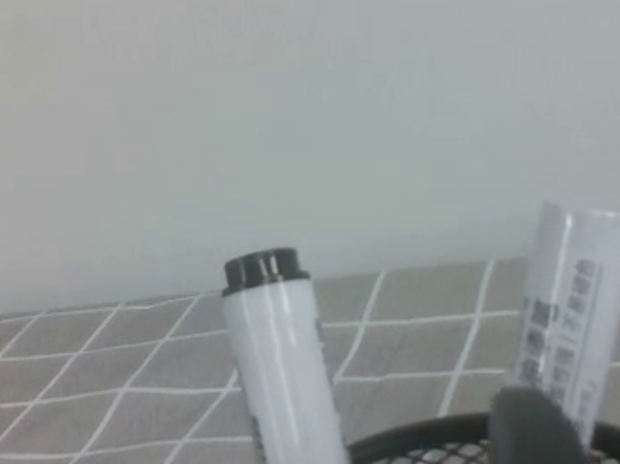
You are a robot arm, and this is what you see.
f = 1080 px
Q1. Which of the two, the spot at pixel <301, 427> or the spot at pixel <67, 400>, is further from the camera?
(A) the spot at pixel <67, 400> (B) the spot at pixel <301, 427>
A1. A

Q2. Compute the depth of the spot at pixel <267, 61> in camera coordinates.
(A) 22.7 cm (B) 46.8 cm (C) 11.0 cm
A2. B

Q3. i need the depth for the spot at pixel <481, 332>
(A) 43.5 cm (B) 16.3 cm (C) 26.6 cm
A3. A

Q4. Please tell me the depth of the spot at pixel <395, 359> as seen from the camera.
(A) 75.8 cm (B) 43.1 cm
A4. B

Q5. How much is the distance from the spot at pixel <301, 427> to the spot at pixel <395, 359>?
(A) 58.0 cm (B) 6.1 cm (C) 27.4 cm (D) 12.9 cm
A5. C

Q6. what depth is the spot at pixel <386, 198> at
(A) 206.2 cm (B) 48.6 cm (C) 100.1 cm
A6. B

